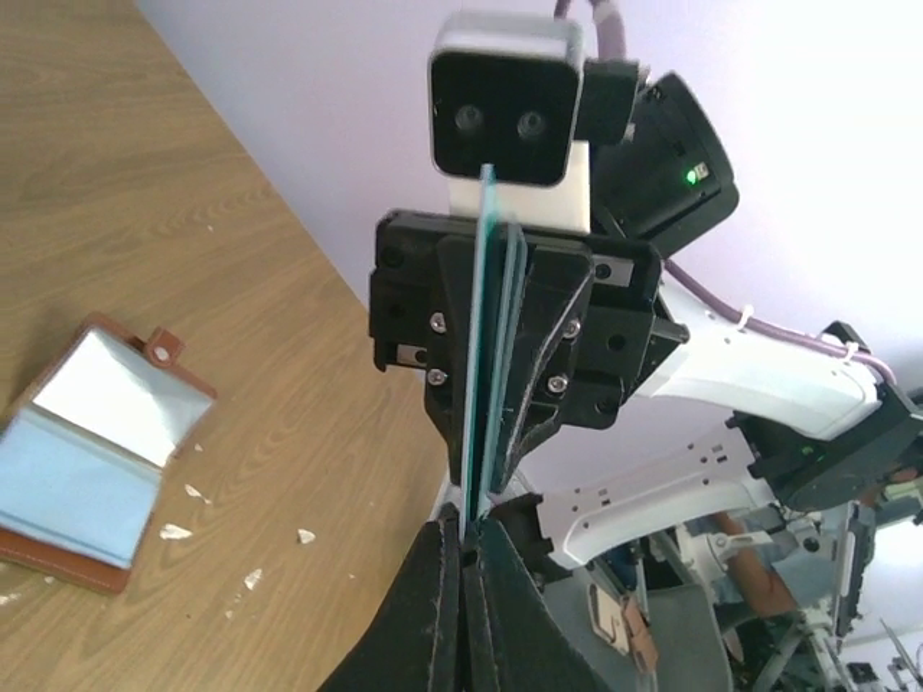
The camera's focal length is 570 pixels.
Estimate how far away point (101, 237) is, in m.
0.455
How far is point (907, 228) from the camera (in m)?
0.657
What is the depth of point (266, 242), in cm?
64.1
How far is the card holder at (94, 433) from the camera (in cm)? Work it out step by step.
Real span ~ 15.2 cm
Opposite edges: (33, 566), (142, 340)
Span in pixels = sqrt((142 - 33)**2 + (566 - 340)**2) = 251 px
Depth = focal length * real span / span in pixels = 570 * 15.2 / 251 = 34.5 cm
